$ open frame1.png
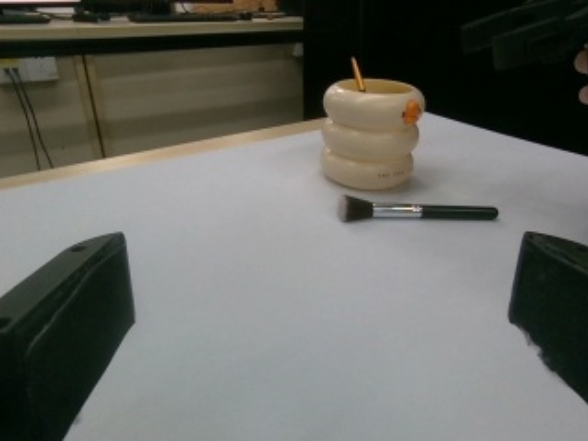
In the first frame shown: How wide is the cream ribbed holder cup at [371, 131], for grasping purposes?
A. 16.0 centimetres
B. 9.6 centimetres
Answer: B
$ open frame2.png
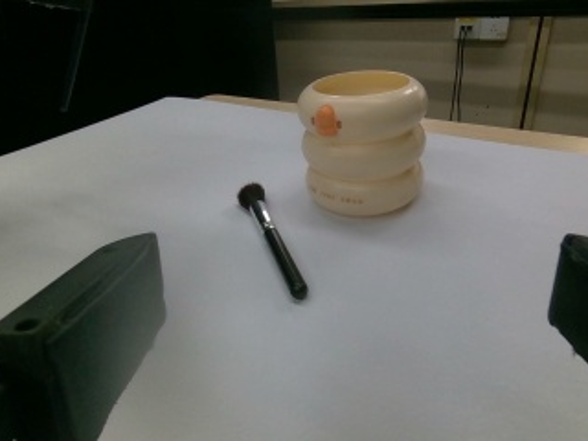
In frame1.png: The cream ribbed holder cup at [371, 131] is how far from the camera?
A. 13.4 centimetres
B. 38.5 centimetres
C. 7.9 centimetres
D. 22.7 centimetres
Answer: B
